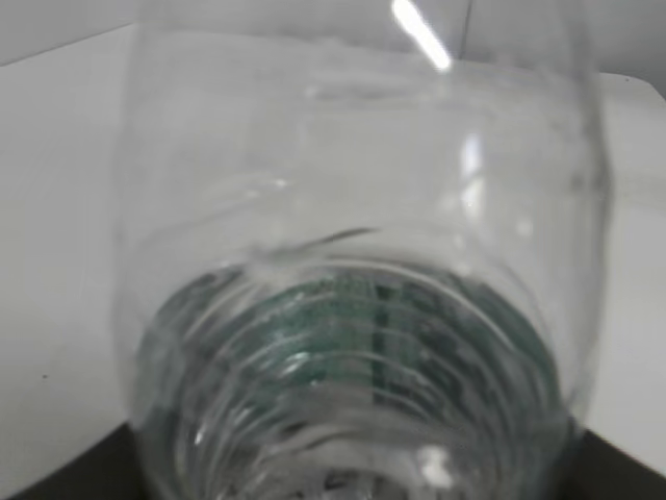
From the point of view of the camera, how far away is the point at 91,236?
0.783 feet

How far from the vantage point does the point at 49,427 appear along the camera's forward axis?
0.515 ft

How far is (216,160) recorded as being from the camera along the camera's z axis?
0.990 ft

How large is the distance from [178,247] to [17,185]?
110 mm

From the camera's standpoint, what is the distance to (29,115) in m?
0.35

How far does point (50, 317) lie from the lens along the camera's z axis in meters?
0.20

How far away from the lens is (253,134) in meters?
0.33

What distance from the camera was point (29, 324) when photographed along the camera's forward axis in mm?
192

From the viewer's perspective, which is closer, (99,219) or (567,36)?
(99,219)

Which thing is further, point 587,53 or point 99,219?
point 587,53

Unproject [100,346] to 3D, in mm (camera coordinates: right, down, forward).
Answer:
(-83, 40, 184)

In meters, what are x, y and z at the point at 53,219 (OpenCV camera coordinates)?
(-0.135, -0.007, 0.249)

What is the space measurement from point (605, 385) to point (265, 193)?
0.585 feet

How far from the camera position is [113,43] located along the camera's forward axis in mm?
504

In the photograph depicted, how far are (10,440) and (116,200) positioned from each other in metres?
0.14

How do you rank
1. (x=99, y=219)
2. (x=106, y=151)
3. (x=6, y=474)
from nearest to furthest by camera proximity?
1. (x=6, y=474)
2. (x=99, y=219)
3. (x=106, y=151)

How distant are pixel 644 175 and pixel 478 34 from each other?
28.4 centimetres

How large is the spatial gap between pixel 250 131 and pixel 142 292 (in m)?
0.16

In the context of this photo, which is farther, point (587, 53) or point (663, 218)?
point (587, 53)

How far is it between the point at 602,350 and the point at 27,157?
31.1 centimetres

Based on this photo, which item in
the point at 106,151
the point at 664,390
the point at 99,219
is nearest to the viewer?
the point at 664,390

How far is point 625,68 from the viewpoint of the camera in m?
0.54

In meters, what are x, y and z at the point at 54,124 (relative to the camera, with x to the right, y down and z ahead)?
(-0.183, -0.071, 0.340)
